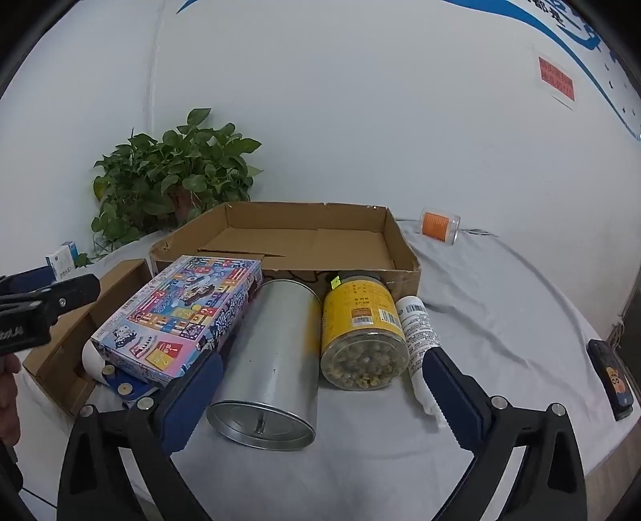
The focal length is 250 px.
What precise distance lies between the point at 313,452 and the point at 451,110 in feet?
2.656

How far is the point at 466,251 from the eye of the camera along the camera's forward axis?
0.548m

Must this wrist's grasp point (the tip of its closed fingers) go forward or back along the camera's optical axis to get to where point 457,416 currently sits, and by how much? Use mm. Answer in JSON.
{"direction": "back", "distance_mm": 60}

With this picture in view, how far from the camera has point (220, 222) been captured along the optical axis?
1.830 ft

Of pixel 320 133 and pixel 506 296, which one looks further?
pixel 320 133

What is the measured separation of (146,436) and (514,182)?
914mm

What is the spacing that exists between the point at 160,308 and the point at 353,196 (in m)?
0.623

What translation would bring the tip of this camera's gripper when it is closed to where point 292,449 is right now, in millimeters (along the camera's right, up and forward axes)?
(-28, -120, 49)

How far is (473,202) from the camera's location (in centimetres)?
63.8

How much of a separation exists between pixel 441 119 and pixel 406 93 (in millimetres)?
125

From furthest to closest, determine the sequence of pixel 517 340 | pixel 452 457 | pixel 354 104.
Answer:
pixel 354 104, pixel 517 340, pixel 452 457

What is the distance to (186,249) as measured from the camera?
17.05 inches

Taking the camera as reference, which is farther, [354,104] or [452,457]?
[354,104]

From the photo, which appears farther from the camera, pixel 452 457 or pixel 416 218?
pixel 416 218

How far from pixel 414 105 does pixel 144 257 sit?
2.673 feet

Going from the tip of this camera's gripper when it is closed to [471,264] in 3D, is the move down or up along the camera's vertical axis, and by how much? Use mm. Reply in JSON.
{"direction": "up", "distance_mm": 62}

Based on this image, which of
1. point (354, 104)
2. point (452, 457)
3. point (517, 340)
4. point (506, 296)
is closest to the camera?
point (452, 457)

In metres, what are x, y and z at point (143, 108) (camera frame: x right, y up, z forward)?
(-0.663, 0.616, 0.557)

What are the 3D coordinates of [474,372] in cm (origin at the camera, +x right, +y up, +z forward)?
(19.1, -12.2, 24.8)

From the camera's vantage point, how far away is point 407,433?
0.193 meters

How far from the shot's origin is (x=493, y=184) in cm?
59.2

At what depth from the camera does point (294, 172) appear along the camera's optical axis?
69.2cm

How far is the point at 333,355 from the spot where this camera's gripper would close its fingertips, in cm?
8.8

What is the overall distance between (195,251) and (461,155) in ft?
2.465

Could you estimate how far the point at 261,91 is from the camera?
0.565 m

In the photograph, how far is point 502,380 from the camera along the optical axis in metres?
0.229

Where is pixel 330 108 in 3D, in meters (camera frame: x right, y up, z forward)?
(0.021, 0.472, 0.576)
